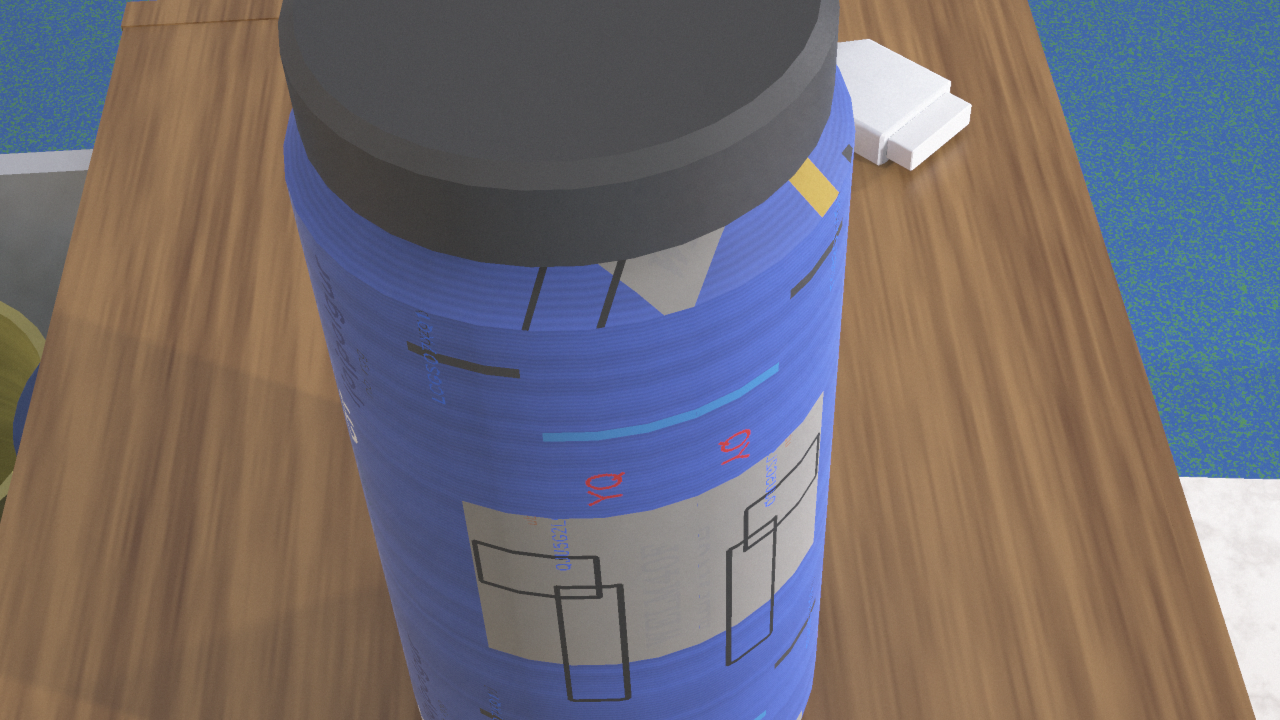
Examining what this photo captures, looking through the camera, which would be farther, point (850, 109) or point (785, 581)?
point (785, 581)

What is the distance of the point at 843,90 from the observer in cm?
21.1

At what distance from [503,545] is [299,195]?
0.051 m

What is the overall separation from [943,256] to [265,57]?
0.558 ft

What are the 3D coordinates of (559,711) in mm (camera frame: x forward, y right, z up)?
(248, -11, -50)

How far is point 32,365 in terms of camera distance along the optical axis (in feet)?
1.385

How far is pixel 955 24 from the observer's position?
1.368ft

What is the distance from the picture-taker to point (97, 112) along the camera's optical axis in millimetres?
2000

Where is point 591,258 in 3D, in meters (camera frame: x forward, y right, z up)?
(0.184, -0.005, 0.011)

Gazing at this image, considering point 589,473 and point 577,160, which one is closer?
point 577,160

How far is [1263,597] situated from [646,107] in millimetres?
488

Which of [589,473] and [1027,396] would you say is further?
[1027,396]

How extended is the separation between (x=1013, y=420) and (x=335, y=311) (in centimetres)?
16.9

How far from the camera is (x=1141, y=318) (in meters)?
1.731

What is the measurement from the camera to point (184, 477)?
33.3 centimetres

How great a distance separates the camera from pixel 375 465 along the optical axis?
22.6cm

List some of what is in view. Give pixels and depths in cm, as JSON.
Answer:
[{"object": "plug", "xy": [897, 105], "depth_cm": 38.4}]

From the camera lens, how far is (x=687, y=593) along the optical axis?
22.9cm
